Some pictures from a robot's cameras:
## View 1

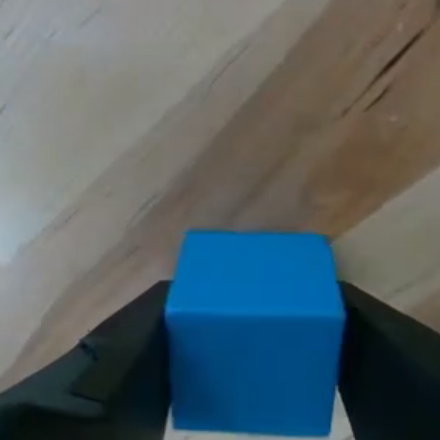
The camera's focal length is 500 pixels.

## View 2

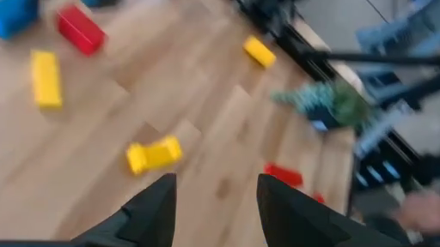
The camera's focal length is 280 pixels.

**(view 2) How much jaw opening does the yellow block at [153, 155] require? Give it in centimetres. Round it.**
4

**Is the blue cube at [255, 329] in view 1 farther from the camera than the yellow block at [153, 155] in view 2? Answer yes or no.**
No.

